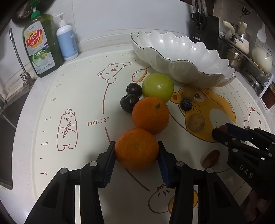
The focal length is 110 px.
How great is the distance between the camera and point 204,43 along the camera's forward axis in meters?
0.315

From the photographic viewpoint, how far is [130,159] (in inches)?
3.49

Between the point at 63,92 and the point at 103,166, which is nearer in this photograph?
the point at 103,166

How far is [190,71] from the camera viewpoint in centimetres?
13.6

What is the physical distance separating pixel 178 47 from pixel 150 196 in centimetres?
40.5

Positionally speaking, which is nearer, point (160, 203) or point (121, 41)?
point (160, 203)

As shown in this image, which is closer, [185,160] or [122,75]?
[185,160]

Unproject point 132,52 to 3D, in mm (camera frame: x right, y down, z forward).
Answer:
(-11, -204, 291)

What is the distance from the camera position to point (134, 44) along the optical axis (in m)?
0.172

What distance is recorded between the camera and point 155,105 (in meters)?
0.116

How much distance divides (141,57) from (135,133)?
168 mm

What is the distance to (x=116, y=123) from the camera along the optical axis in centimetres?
14.8

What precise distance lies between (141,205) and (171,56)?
35.2cm

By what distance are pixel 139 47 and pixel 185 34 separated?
1.425ft

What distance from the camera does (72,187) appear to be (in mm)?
56

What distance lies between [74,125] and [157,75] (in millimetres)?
147

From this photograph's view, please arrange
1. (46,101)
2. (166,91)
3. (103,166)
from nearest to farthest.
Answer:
(103,166)
(166,91)
(46,101)

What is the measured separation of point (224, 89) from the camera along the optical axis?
0.216 meters

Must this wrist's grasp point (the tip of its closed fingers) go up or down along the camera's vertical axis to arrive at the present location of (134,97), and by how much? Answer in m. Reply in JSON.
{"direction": "up", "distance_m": 0.063}

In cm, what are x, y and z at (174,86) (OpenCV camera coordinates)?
(7.8, -6.4, 20.1)

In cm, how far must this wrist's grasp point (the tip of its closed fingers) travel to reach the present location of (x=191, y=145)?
7.8

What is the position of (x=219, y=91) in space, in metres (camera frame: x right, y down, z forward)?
(0.216, -0.066, 0.207)

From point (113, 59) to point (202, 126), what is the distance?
273 millimetres

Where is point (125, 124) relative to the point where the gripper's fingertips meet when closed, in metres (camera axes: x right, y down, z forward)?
(-0.015, -0.024, 0.018)

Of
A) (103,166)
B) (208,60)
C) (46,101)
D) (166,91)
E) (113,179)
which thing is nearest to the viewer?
(103,166)

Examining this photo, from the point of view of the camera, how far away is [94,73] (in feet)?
0.726

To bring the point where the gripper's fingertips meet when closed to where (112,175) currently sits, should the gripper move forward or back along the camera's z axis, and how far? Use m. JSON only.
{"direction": "back", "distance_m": 0.022}
